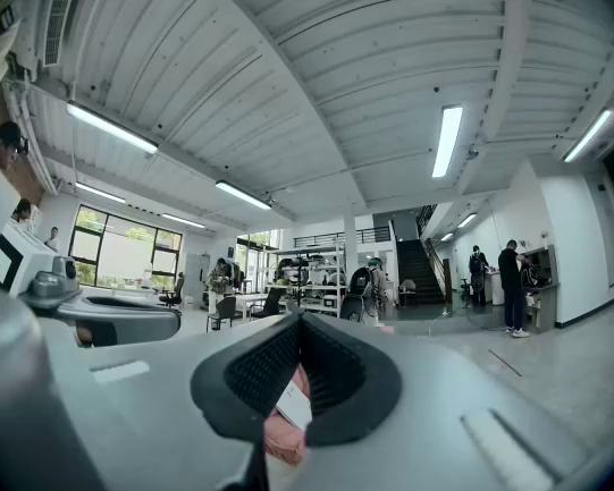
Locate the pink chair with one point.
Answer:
[279, 436]

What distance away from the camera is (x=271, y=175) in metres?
2.70

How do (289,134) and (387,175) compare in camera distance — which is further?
(387,175)

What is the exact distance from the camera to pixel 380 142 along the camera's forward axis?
1.92 m

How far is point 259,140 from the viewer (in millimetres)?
1908

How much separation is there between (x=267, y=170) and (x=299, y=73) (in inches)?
64.60

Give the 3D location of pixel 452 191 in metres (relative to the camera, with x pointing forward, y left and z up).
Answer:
(2.837, -3.009, 1.063)

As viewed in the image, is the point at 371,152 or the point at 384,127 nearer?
the point at 384,127

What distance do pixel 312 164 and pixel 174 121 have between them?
1.98m

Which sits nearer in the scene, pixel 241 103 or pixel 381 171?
pixel 241 103

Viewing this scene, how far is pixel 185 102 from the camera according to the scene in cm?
121.1

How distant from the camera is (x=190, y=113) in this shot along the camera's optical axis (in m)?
1.37

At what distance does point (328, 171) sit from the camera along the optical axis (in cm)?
263.9

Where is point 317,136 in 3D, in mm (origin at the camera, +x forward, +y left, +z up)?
(1875, -131, 1336)

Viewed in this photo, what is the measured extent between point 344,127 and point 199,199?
334.8 centimetres

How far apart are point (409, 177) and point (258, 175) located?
267.1 cm

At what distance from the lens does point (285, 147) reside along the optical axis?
207.8 centimetres

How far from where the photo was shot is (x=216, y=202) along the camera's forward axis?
363.3 cm
